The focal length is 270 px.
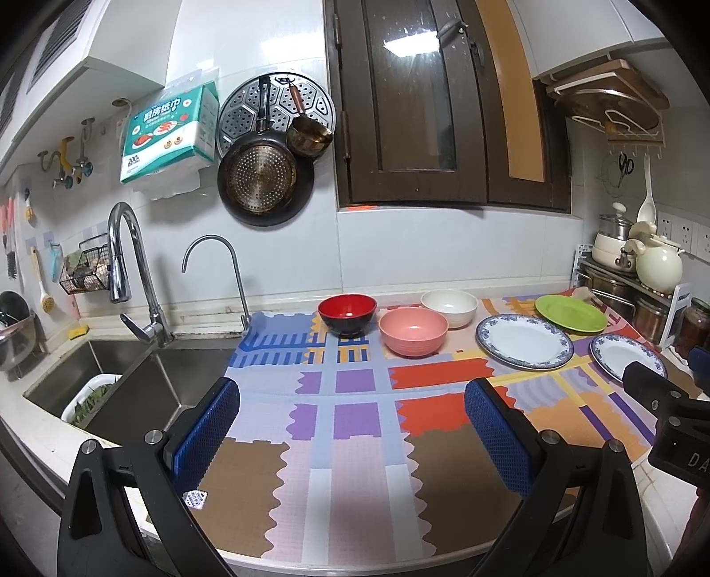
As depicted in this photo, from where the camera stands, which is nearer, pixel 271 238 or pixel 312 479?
pixel 312 479

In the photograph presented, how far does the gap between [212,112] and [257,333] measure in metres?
0.512

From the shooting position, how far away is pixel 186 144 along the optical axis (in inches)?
15.12

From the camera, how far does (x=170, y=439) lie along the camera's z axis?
63mm

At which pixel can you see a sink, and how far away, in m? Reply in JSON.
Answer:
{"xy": [133, 377], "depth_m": 0.456}

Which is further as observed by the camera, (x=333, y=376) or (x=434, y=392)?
(x=333, y=376)

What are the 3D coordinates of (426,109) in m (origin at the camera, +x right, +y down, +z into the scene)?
(0.174, -0.452, 0.509)

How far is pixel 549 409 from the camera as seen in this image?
28.9 cm

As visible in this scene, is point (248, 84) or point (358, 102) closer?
point (248, 84)

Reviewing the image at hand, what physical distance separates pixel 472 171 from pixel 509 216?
0.162m

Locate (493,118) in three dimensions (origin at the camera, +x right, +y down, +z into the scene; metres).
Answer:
(0.375, -0.487, 0.533)

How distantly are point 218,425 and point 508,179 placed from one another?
31.22 inches

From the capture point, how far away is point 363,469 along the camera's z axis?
259mm

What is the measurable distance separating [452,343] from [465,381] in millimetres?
116

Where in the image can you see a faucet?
(117, 267)

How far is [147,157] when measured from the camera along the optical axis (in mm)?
384

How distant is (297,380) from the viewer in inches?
16.51

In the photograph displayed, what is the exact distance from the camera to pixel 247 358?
1.598 feet

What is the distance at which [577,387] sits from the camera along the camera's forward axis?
0.310 meters
